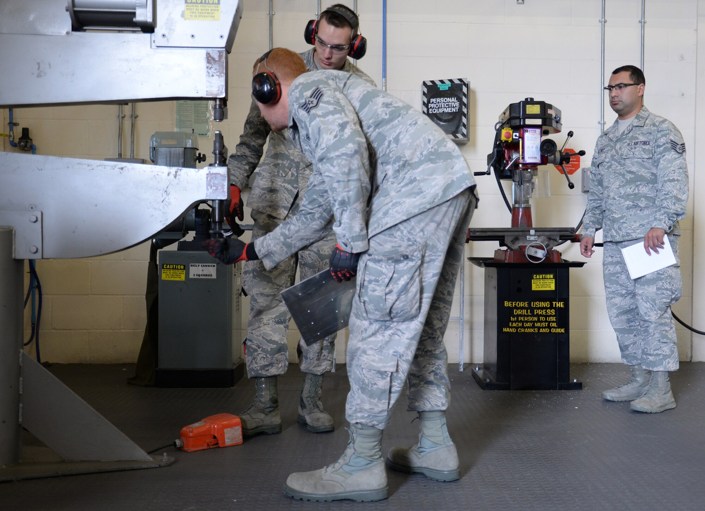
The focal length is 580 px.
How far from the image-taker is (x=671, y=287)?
2.68 metres

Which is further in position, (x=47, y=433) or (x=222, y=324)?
(x=222, y=324)

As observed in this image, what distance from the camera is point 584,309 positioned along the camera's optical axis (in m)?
3.76

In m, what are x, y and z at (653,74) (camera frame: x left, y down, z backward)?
(-1.93, -1.17, -3.72)

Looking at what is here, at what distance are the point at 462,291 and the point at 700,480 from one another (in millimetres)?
1811

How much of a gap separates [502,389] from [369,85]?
1.96m

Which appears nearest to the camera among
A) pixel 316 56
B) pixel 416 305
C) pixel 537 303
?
pixel 416 305

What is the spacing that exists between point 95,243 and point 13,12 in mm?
684

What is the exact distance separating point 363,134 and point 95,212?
0.80 metres

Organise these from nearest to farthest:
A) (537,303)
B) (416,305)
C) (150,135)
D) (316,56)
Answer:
(416,305) < (316,56) < (537,303) < (150,135)

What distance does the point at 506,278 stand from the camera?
303cm

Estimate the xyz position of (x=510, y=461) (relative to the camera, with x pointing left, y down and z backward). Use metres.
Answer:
(-0.53, 0.69, -1.94)

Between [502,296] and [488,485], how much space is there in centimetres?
143

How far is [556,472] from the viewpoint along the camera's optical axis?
6.03ft

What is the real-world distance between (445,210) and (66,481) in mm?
1357

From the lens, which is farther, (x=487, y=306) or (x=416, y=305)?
(x=487, y=306)

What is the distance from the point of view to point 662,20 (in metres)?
3.71

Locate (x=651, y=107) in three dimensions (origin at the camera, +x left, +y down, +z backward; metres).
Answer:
(-1.92, -0.95, -3.72)

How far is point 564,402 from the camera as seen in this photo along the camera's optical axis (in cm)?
276

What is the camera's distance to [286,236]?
5.69ft

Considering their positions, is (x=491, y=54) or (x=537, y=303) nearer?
(x=537, y=303)

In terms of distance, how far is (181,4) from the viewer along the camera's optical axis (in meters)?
1.60

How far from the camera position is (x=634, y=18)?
371cm
